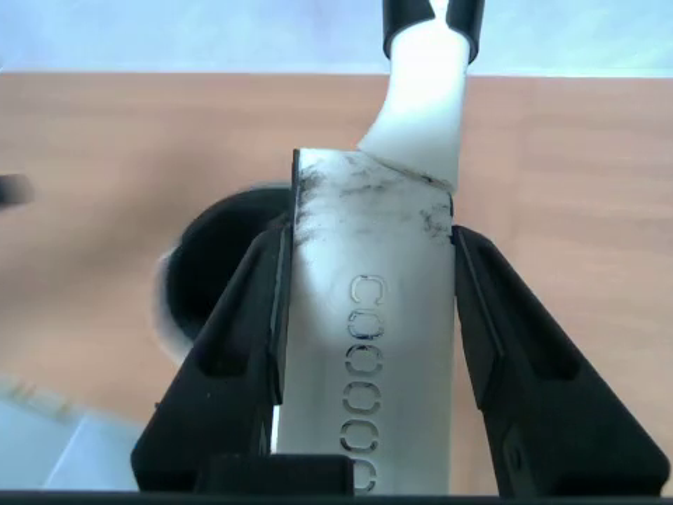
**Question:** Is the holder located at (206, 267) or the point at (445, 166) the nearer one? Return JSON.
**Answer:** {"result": "point at (445, 166)"}

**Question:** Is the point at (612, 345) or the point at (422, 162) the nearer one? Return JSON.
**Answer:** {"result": "point at (422, 162)"}

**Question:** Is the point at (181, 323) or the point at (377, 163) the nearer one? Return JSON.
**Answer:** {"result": "point at (377, 163)"}

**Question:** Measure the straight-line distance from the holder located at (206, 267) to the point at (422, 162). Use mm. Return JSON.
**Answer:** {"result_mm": 223}

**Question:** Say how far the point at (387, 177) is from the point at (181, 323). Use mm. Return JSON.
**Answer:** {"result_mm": 216}

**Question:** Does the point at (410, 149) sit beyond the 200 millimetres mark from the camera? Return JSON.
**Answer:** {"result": false}

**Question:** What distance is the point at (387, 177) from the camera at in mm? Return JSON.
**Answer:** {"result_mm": 135}

